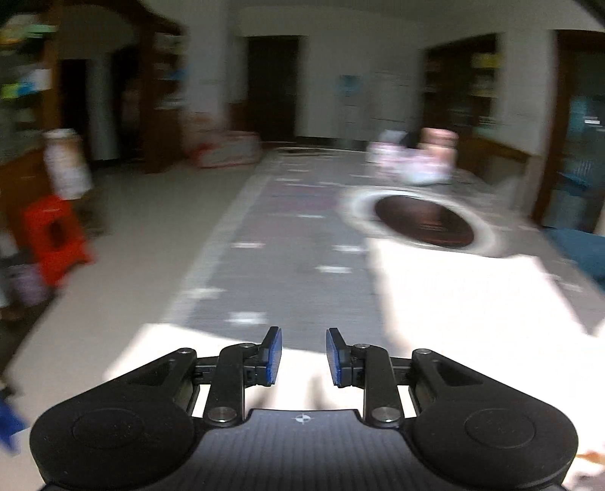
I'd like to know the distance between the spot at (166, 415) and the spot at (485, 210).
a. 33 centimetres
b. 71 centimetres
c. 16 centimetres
b

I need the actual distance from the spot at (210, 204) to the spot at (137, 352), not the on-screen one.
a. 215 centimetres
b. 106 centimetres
a

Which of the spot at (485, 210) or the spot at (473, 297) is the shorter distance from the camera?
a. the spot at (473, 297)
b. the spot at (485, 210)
a

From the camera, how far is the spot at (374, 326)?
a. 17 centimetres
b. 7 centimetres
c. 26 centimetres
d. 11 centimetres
c

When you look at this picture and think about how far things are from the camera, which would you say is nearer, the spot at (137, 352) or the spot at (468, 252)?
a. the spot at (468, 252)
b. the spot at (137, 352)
b

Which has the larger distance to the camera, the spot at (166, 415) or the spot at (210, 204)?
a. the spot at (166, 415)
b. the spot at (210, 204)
b

